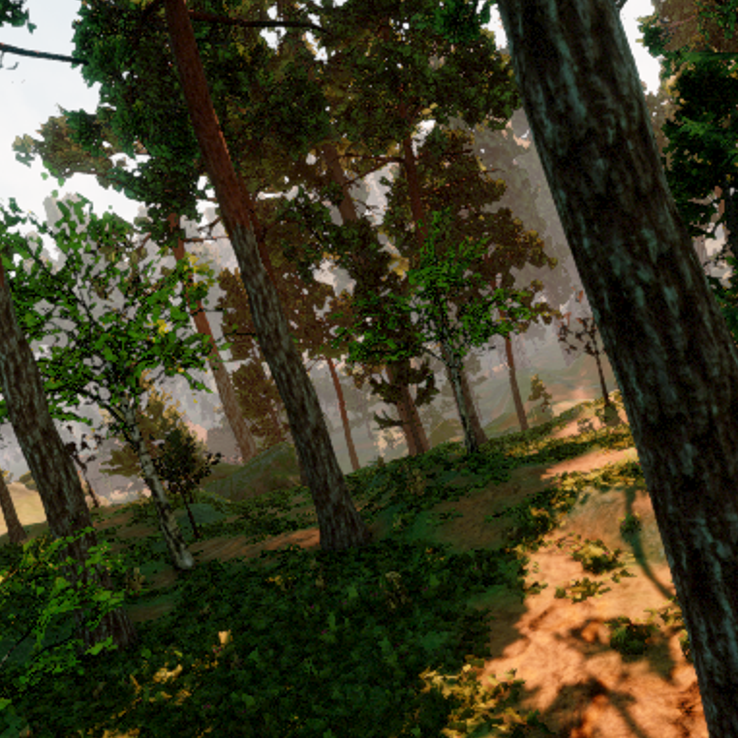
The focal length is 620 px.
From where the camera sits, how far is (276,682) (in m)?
11.0

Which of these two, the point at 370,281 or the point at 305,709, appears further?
the point at 370,281

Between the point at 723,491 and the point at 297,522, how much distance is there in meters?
19.0

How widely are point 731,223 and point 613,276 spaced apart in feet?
38.3

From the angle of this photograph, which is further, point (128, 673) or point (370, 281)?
point (370, 281)

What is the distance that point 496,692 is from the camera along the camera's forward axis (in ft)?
29.5

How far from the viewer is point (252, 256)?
16401 mm

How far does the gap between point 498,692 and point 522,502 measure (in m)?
6.76

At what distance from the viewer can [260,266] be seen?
16452mm

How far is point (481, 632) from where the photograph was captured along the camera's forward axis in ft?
34.8

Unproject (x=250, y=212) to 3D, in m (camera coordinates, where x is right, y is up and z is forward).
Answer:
(-5.86, 7.62, 30.28)

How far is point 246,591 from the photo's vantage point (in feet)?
51.0

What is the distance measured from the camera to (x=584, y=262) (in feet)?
15.8

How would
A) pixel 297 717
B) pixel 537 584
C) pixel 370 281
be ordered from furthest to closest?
1. pixel 370 281
2. pixel 537 584
3. pixel 297 717

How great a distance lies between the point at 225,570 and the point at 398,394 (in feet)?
83.5

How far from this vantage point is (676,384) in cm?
462

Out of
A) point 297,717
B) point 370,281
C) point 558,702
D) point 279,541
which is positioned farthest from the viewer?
point 370,281

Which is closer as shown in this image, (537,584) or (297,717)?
(297,717)

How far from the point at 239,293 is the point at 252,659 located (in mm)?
50178

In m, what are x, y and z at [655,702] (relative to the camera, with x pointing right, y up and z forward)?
(3.52, -4.14, 7.76)

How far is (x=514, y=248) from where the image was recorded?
4335cm

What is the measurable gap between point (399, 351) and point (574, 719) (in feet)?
44.4

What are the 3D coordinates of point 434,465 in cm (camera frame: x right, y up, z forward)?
(221, -338, 2144)
